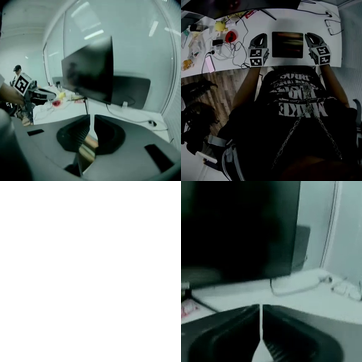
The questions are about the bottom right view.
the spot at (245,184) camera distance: 230 mm
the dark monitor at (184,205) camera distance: 187 mm
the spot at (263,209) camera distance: 275 mm
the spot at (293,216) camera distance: 326 mm
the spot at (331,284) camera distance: 593 mm
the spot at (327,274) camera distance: 677 mm
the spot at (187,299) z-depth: 332 mm
